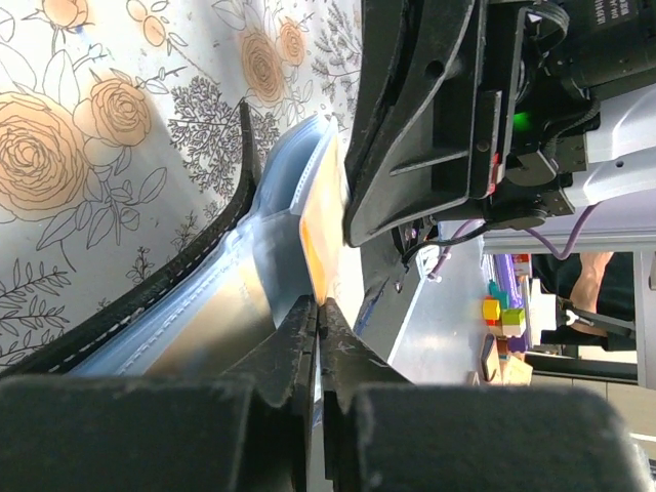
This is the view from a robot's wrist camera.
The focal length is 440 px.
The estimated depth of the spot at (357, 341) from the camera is 4.0 in.
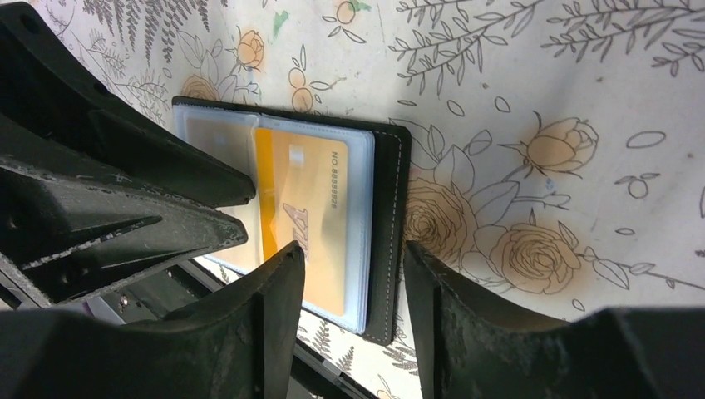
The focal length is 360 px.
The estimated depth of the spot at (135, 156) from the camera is 6.5 in.
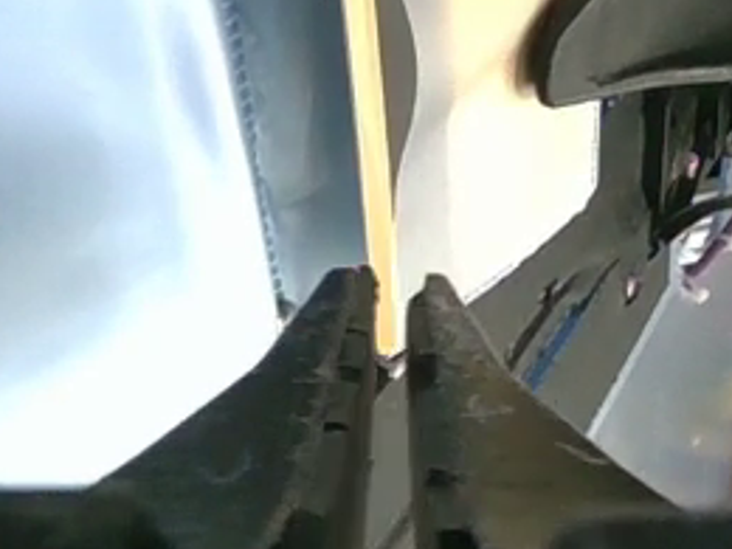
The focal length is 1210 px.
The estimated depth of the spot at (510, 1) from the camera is 6.7 in.
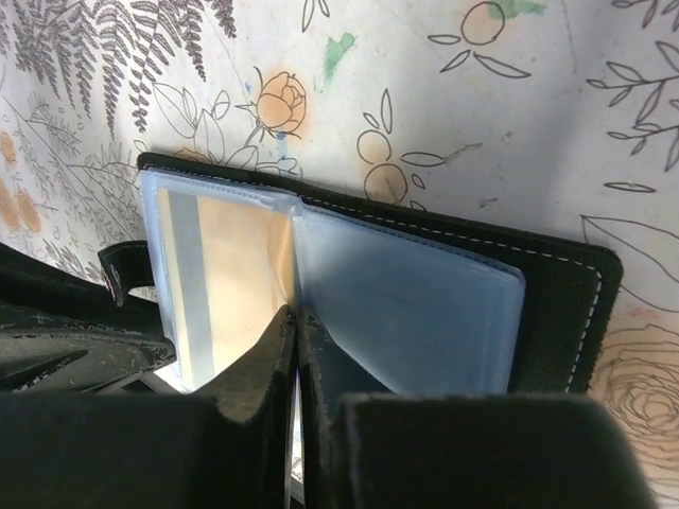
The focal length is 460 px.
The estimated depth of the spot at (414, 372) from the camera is 4.9 in.
